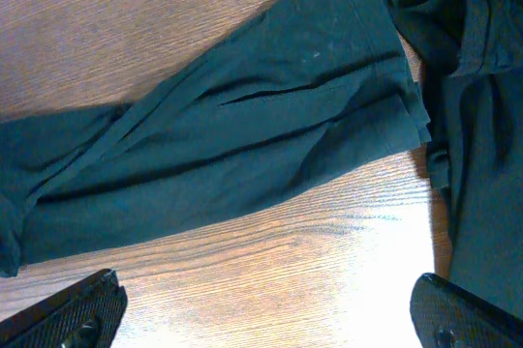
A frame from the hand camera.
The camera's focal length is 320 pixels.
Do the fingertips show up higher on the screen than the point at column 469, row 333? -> Yes.
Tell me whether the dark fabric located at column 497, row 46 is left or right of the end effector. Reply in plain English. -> For the dark fabric located at column 497, row 46, it's right.
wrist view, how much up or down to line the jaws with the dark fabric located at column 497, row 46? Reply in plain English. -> It's 6.1 cm up.
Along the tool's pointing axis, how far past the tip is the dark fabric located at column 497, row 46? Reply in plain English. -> 16.2 cm more.
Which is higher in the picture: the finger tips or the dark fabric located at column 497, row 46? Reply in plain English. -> The dark fabric located at column 497, row 46 is higher in the picture.
